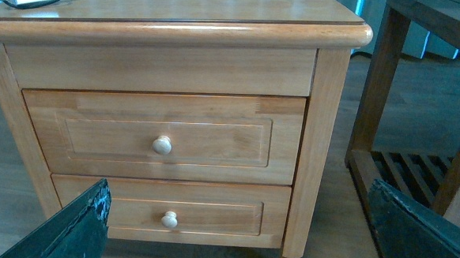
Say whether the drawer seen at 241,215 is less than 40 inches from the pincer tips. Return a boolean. true
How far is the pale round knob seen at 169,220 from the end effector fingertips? approx. 43 centimeters
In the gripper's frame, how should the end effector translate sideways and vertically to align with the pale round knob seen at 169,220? 7 centimeters to the left, then 32 centimeters down
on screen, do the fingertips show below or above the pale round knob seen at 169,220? above
